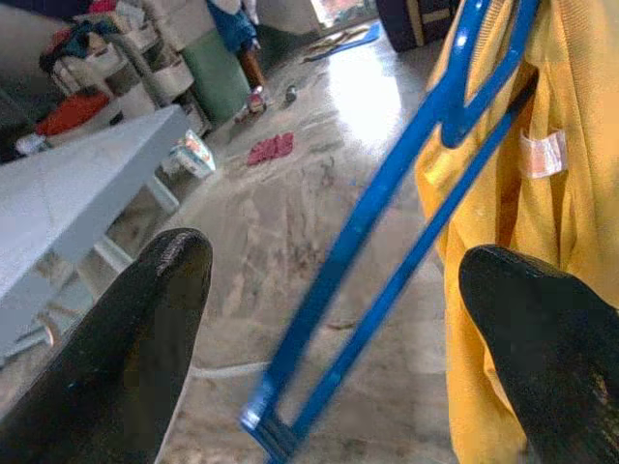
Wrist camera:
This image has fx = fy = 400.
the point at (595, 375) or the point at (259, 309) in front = the point at (595, 375)
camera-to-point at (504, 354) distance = 8 cm
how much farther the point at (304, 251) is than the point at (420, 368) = 43 cm
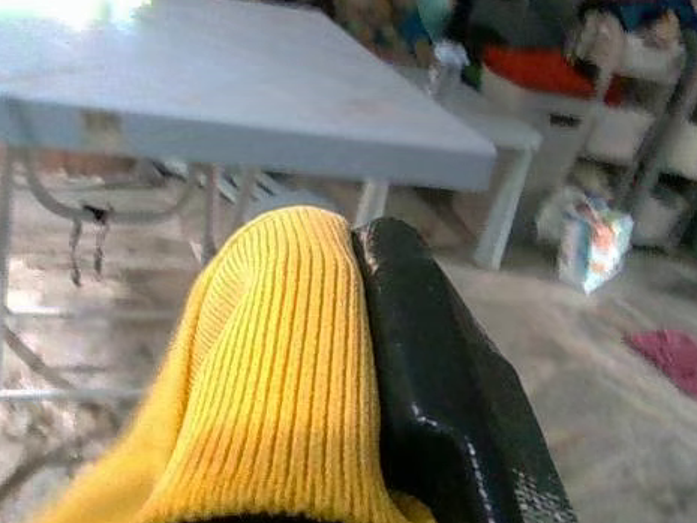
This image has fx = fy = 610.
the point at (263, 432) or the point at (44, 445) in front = the point at (263, 432)
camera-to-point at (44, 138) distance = 47 cm
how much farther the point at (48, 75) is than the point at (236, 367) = 44 cm
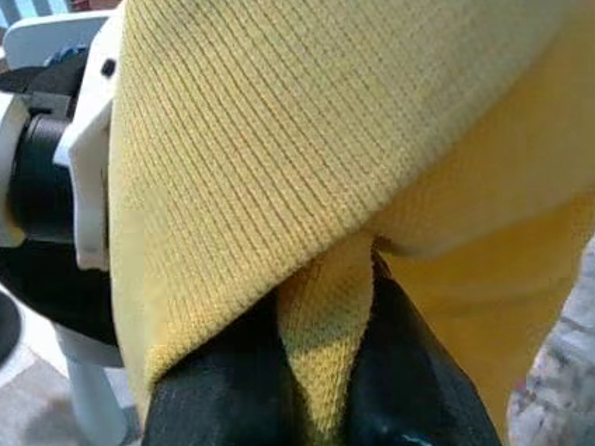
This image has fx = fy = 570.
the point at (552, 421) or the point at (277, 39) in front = the point at (277, 39)
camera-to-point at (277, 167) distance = 6 cm
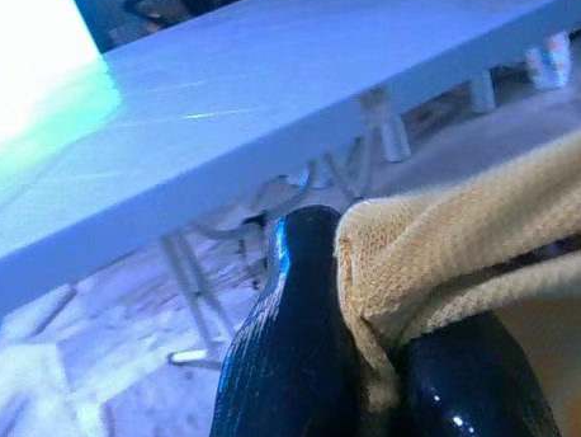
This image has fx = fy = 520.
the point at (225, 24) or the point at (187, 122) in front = the point at (187, 122)
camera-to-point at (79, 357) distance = 136 cm
